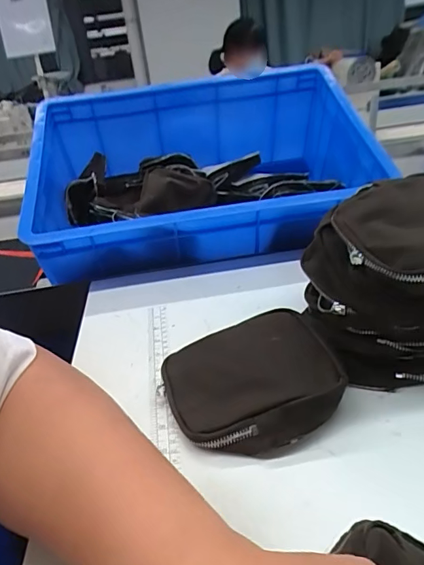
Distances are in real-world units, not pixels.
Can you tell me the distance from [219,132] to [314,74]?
20.9 centimetres

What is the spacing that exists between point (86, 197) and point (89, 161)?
119 millimetres

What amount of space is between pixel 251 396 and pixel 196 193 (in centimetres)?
40.1

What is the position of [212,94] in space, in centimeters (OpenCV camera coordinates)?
(0.0, -35.6, 83.5)

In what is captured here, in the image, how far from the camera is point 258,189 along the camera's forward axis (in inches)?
29.03

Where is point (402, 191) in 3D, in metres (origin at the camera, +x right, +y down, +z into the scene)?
(0.160, -0.077, 0.376)

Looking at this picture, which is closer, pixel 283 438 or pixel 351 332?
pixel 283 438

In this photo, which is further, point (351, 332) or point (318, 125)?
point (318, 125)

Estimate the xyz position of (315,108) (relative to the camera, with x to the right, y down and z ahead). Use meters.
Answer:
(0.177, -0.300, 0.764)

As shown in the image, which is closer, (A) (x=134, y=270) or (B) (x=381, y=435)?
(B) (x=381, y=435)

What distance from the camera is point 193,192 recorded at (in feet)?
2.172

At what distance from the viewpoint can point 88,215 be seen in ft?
2.340

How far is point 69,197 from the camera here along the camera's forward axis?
28.66 inches

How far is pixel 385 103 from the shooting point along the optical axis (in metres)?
1.021

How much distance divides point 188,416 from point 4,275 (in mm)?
607

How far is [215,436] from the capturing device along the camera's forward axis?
1.052 feet

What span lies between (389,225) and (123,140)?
2.193 ft

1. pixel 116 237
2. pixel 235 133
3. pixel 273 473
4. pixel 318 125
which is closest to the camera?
pixel 273 473

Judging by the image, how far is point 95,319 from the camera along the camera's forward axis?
0.530 meters

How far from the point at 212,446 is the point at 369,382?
14.3cm

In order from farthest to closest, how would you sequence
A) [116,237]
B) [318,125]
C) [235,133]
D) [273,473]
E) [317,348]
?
1. [235,133]
2. [318,125]
3. [116,237]
4. [317,348]
5. [273,473]

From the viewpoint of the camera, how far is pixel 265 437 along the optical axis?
31.6 cm

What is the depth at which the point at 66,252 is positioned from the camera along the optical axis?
1.932 ft
